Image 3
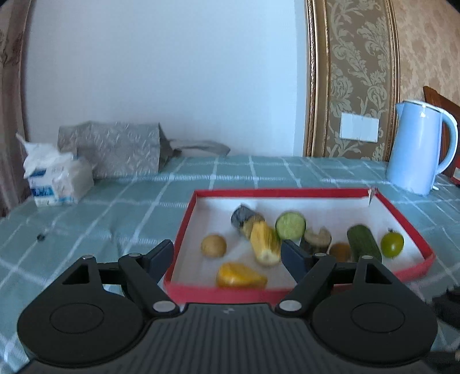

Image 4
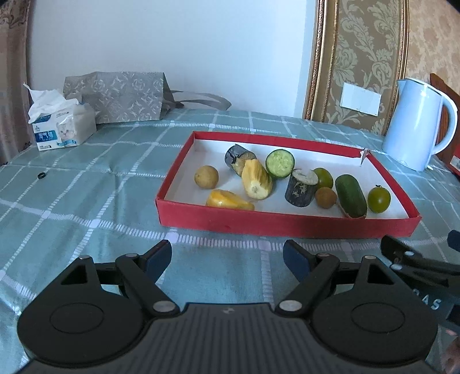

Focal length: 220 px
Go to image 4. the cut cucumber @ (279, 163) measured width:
3 cm
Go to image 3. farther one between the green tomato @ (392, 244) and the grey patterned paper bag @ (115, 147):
the grey patterned paper bag
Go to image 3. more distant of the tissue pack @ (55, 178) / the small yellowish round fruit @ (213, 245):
the tissue pack
